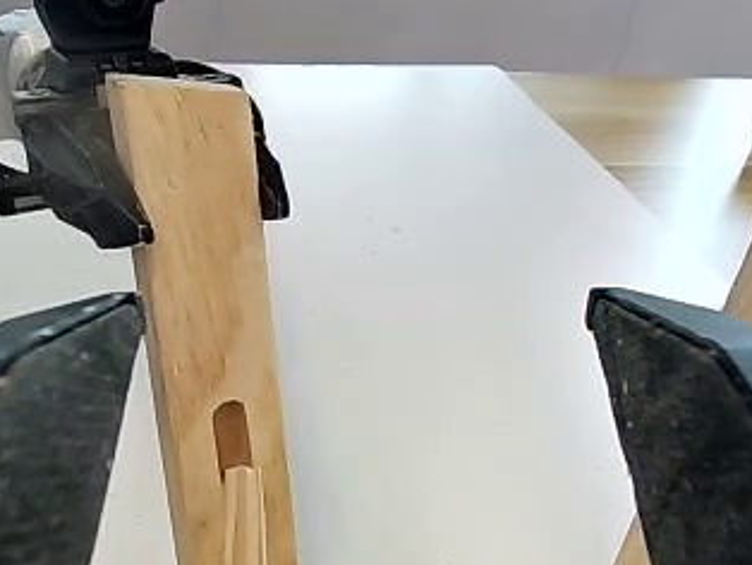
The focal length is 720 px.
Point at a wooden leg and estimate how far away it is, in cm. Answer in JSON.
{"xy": [183, 132], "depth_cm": 18.5}
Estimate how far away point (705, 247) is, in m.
0.58
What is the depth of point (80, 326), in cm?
8.4
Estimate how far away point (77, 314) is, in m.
0.09
